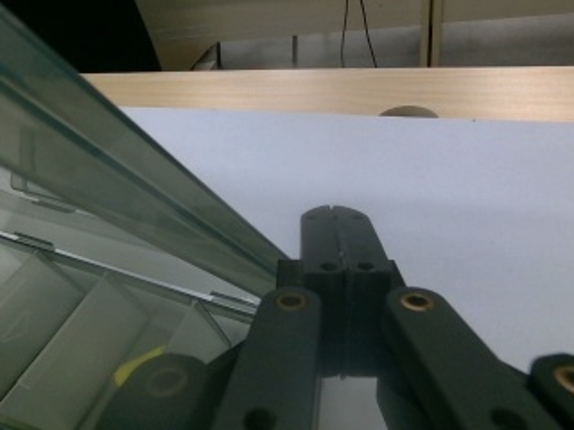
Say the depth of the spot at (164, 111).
About 34.6 cm from the camera.
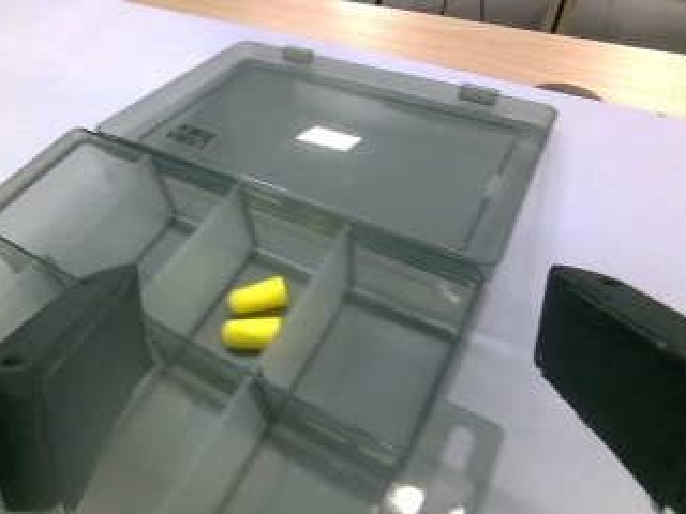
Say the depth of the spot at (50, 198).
About 20.8 cm from the camera.
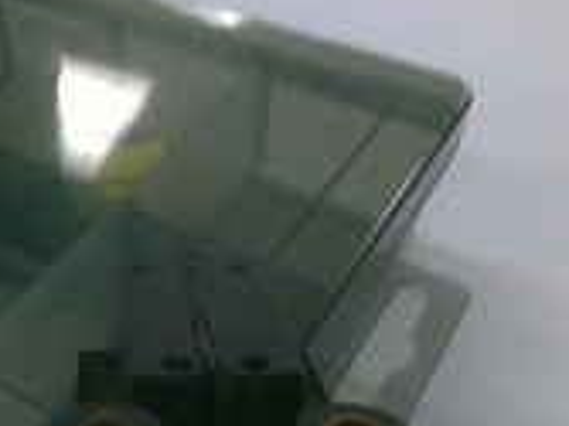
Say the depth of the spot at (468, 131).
About 24.8 cm from the camera.
